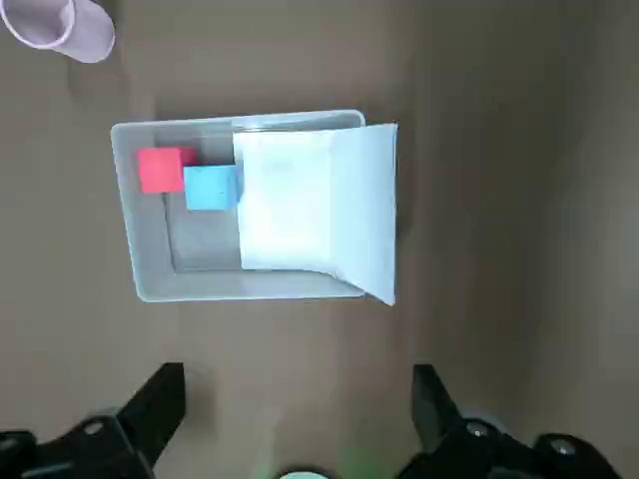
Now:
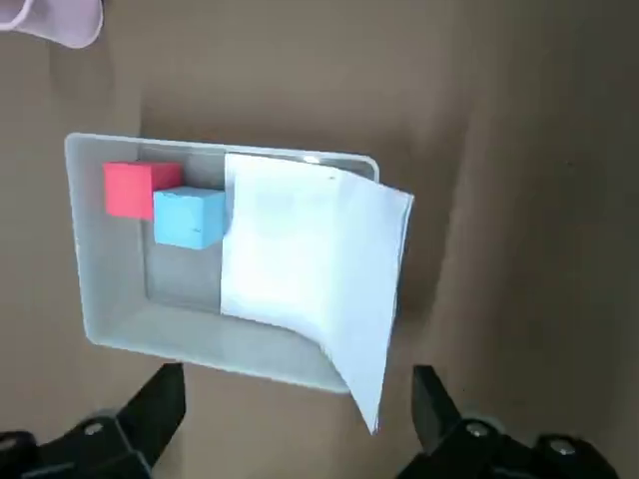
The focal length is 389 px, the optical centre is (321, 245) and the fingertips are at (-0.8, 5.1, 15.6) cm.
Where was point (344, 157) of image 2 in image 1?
[335, 113]
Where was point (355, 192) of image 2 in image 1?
[346, 139]
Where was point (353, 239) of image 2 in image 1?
[350, 175]
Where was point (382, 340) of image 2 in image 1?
[389, 243]
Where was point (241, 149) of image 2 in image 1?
[247, 122]
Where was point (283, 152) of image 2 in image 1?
[282, 118]
